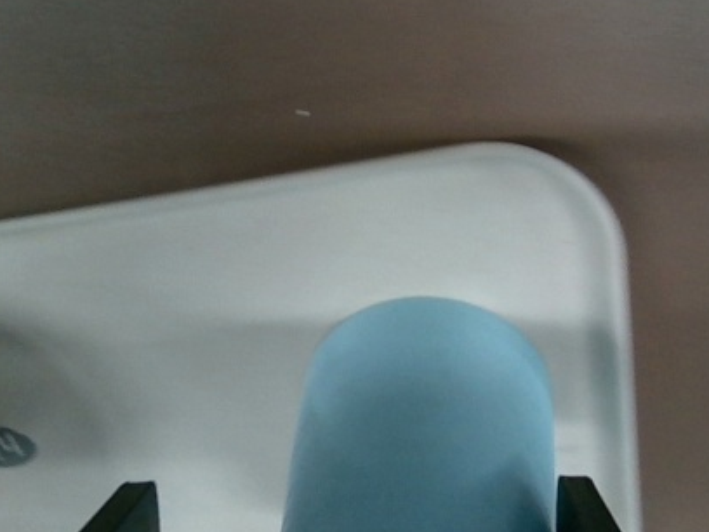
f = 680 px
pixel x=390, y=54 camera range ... 165 millimeters
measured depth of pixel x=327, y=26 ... 164 millimeters
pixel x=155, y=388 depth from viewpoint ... 213 millimeters
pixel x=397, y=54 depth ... 165 millimeters
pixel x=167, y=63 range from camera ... 173 millimeters
